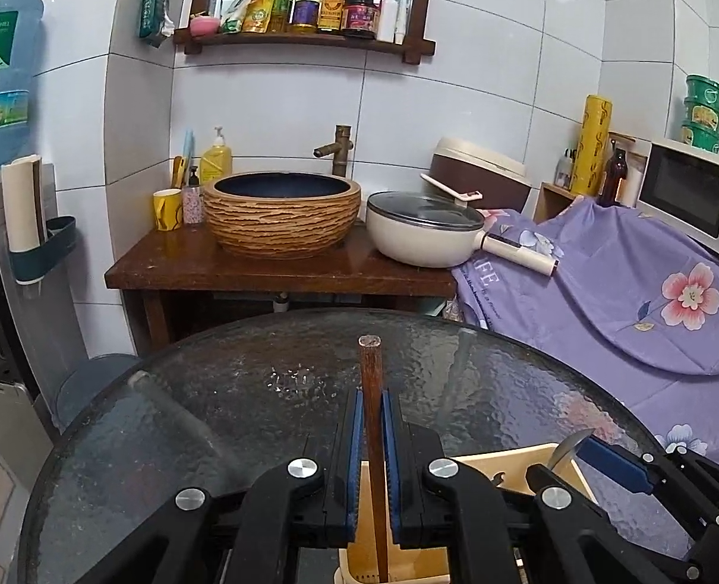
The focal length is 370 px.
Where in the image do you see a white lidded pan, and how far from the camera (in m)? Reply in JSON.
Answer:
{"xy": [423, 228], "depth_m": 0.740}

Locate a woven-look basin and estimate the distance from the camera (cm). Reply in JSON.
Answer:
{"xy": [283, 214], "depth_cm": 70.7}

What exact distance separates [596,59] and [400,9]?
0.792 m

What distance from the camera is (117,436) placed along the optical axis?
12.78 inches

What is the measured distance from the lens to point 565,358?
68.5 cm

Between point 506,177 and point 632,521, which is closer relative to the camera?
point 632,521

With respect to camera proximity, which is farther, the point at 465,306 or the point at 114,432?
the point at 465,306

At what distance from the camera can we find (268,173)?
99.2 centimetres

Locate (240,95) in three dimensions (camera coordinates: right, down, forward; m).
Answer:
(-0.362, -0.594, 0.950)

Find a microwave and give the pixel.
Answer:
(714,198)

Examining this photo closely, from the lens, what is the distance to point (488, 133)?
43.09 inches

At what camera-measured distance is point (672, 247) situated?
2.144 feet

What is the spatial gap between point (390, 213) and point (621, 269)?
61.9cm

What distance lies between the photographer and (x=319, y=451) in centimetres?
9.0

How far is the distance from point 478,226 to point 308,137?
1.956 ft

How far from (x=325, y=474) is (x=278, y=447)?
31.3 centimetres

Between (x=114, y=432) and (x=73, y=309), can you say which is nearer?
(x=114, y=432)

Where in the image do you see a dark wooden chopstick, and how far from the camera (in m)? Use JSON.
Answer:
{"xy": [371, 410], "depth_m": 0.119}

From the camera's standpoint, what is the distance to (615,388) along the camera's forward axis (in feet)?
1.981

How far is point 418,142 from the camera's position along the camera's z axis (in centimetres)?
108.8

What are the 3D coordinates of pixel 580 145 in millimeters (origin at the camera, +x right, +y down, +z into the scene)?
(742, -504, 999)
